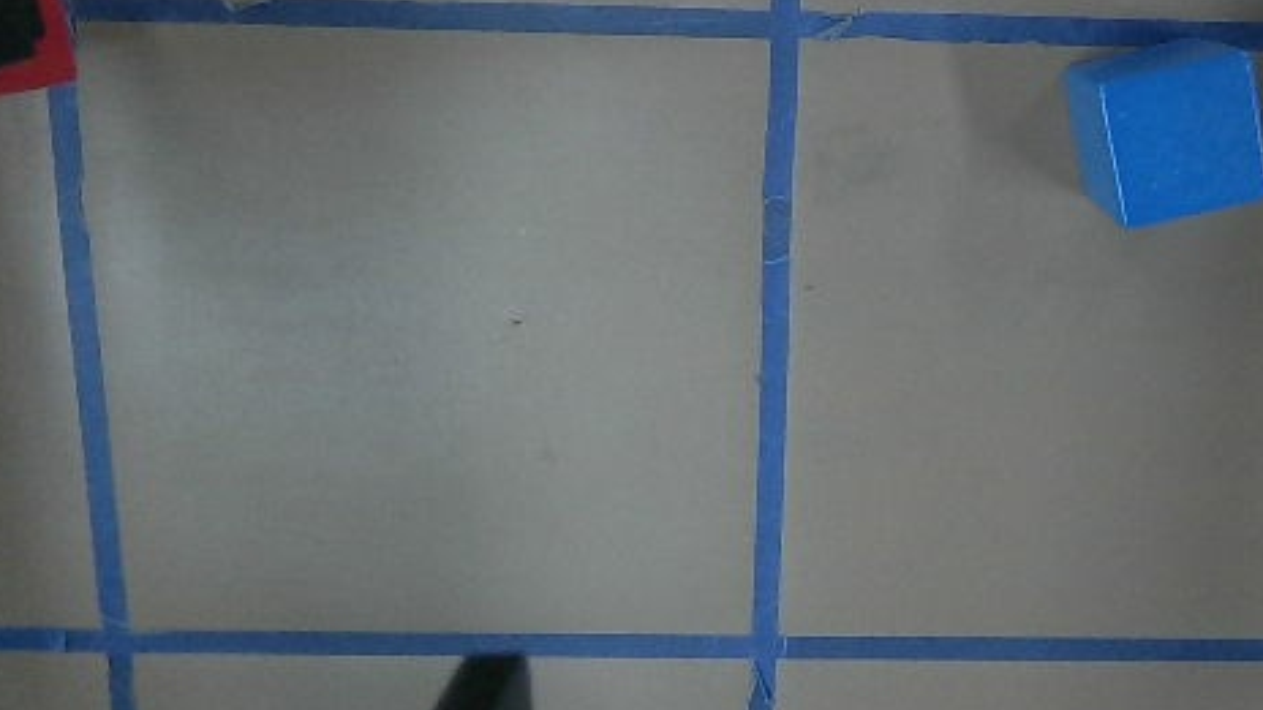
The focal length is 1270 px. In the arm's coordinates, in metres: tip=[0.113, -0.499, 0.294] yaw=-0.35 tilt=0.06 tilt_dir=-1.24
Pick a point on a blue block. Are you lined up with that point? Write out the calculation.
Blue block: at (1169, 115)
Spot straight below the gripper: (817, 249)
Gap right in the picture ≈ 0.109 m
Gap up in the picture ≈ 0.049 m
Picture right, in the arm's axes = (cos(yaw), sin(yaw)) = (cos(-0.35), sin(-0.35)) = (0.939, -0.343)
Picture up, in the arm's axes = (-sin(yaw), cos(yaw)) = (0.343, 0.939)
Move = gap right × picture right + gap up × picture up = 0.109 × (0.939, -0.343) + 0.049 × (0.343, 0.939) = (0.119, 0.009) m
Target = tip + move = (0.113, -0.499) + (0.119, 0.009) = (0.232, -0.490) m
Length of the move = √(0.119² + 0.009²) = 0.119 m
Lined up (within 0.02 m)? 0.119 ≥ 0.02, so no
